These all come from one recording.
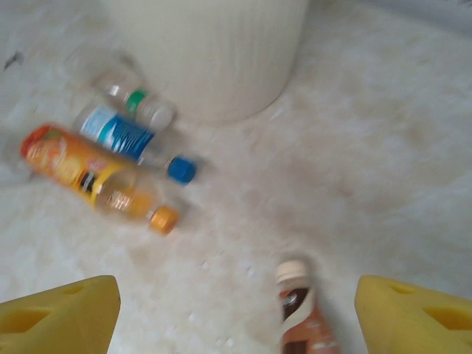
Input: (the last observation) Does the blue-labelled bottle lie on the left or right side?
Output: left
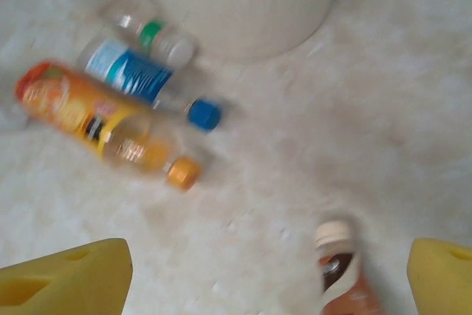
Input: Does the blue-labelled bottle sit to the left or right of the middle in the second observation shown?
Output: left
